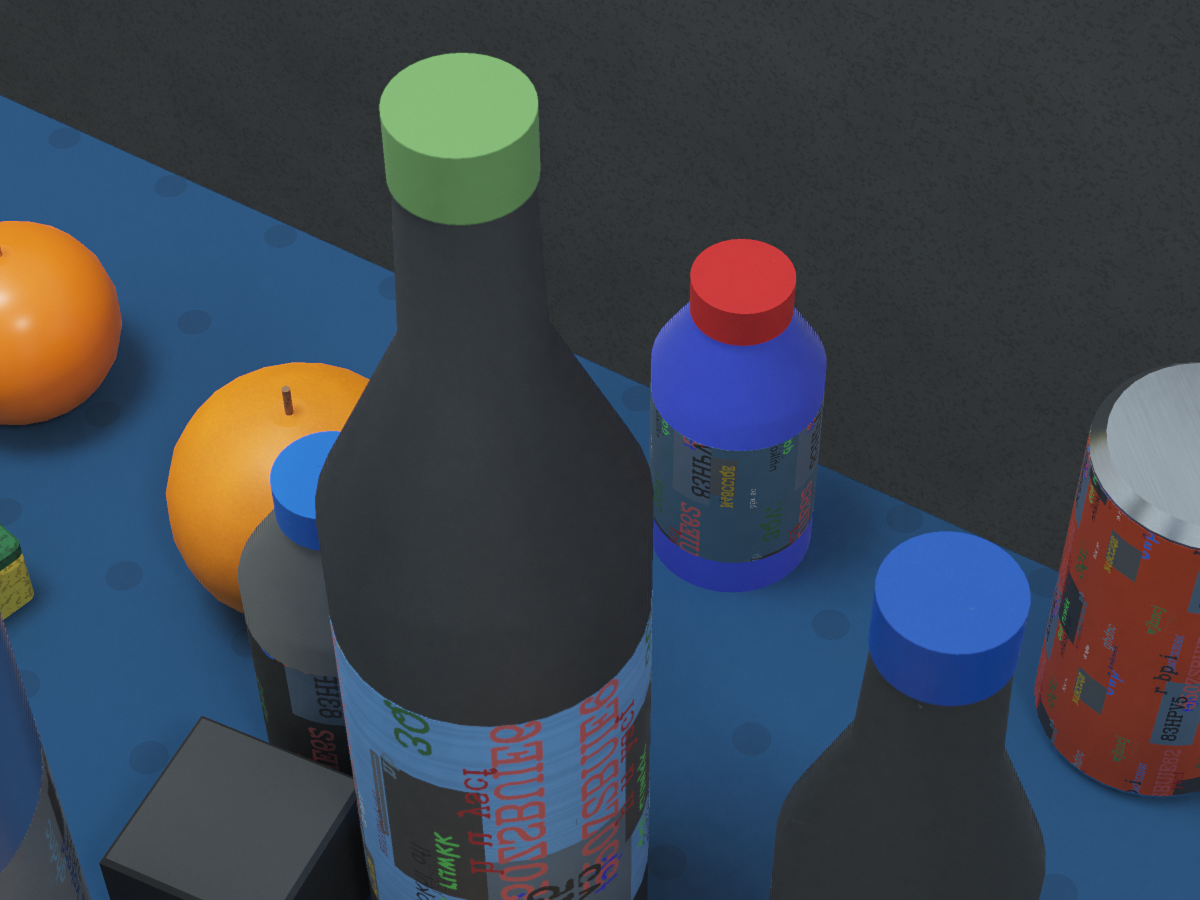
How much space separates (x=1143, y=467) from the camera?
0.64m

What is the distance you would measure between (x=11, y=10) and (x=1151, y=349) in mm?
668

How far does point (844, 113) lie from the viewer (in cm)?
106.3

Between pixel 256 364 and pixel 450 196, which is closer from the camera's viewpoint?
pixel 450 196

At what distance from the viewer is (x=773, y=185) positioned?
1.12 metres

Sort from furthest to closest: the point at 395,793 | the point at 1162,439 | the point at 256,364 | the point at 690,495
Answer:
the point at 256,364 > the point at 690,495 > the point at 1162,439 > the point at 395,793

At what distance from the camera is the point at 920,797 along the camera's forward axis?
503 mm

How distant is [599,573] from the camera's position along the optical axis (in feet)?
1.75

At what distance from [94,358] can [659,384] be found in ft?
0.64

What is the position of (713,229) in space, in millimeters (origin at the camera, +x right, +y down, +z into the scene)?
(54, -104, 1160)

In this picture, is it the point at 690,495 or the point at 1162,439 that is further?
the point at 690,495

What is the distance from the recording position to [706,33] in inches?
42.37

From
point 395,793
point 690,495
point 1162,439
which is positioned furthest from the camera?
point 690,495

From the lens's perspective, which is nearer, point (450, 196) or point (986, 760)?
point (450, 196)

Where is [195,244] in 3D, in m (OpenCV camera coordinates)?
(-0.143, -0.073, 0.870)

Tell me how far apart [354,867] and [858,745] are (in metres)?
0.21

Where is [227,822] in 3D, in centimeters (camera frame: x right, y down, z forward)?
(-9.9, 9.9, 65.3)

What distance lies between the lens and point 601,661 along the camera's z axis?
1.814 ft

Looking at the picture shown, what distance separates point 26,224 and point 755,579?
0.858 ft

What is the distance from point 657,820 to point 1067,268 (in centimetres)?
42.7

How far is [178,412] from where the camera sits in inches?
32.22

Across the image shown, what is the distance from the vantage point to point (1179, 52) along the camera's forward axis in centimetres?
94.4

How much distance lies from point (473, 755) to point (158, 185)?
1.278ft
